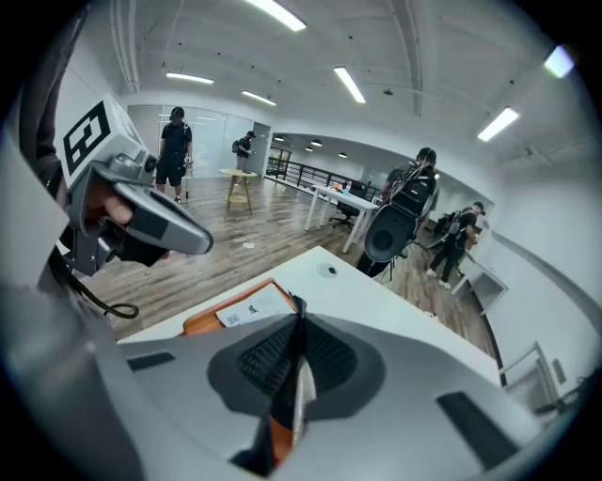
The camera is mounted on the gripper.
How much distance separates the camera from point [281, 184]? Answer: 5.17 m.
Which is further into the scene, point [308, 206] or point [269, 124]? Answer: Point [269, 124].
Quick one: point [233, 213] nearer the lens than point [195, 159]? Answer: Yep.
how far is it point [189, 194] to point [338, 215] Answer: 3.46 m.
